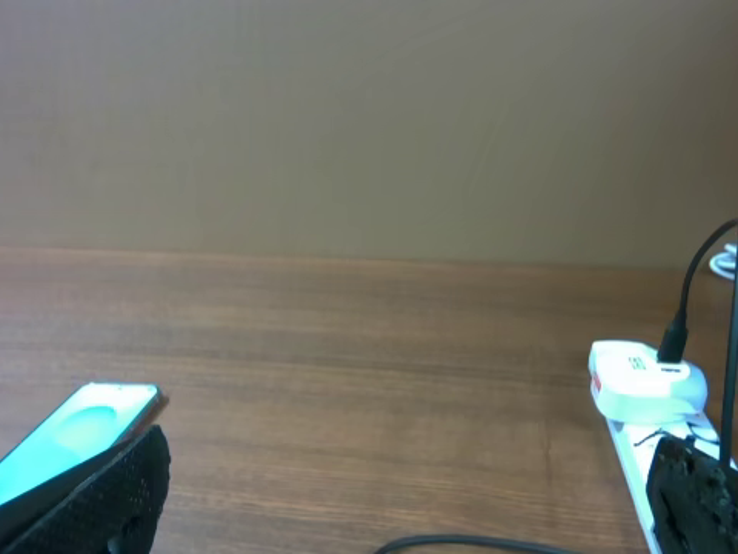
1. Which has the larger distance to the camera, the surface at <566, 394> or the socket at <652, 385>?
The surface at <566, 394>
2. Do you think the surface at <598, 283> or the phone at <54, 454> is closer to the camera?
The phone at <54, 454>
3. Judging from the image, how far is the phone at <54, 454> from the socket at <652, 385> (mm)?
Approximately 400 mm
4. What's the distance to the surface at <203, 283> from the camera position (mm)?
Approximately 601 mm
5. Which is more close to camera, the surface at <33, 53> or the surface at <34, 342>?
The surface at <34, 342>
